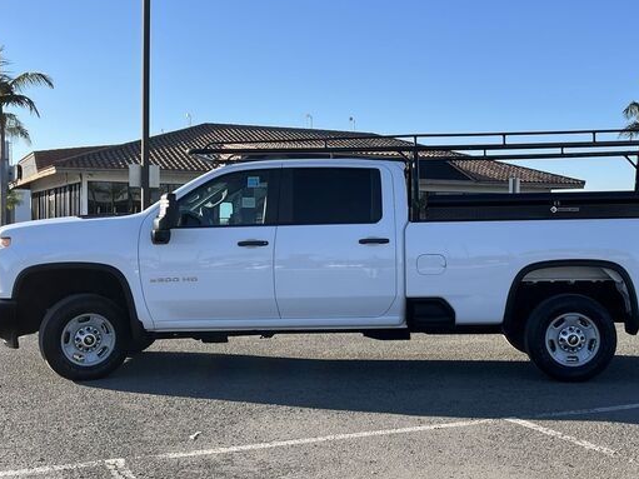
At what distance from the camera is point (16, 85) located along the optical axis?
28.3 meters

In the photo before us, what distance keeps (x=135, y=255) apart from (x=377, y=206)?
2.23 m

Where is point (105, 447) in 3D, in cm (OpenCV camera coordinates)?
(-143, 139, 510)

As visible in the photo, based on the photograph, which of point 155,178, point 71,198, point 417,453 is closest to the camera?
point 417,453

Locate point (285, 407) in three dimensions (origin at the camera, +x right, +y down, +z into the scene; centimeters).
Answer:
(-28, 137, 616)

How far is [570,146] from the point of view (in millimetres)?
7385

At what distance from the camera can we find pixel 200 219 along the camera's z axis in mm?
6949

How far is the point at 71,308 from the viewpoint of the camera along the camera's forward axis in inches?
273

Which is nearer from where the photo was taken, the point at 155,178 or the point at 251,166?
the point at 251,166

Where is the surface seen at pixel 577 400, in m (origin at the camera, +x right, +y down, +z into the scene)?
(2.18, 1.37, 6.29)

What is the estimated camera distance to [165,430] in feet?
18.0

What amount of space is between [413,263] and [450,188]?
72.8 ft

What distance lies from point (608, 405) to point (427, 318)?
171cm

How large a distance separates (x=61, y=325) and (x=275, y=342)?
9.93ft

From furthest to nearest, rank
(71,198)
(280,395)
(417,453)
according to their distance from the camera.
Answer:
(71,198), (280,395), (417,453)

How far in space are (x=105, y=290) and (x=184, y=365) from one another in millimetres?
1267

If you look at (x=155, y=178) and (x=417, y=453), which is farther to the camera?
(x=155, y=178)

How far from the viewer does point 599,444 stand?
5.04 metres

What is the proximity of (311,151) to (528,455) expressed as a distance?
382 centimetres

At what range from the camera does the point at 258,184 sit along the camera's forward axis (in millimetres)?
7042

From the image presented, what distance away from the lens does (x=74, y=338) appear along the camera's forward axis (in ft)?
23.0

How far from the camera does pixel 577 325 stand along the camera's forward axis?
6.99 meters

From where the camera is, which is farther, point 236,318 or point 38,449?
point 236,318
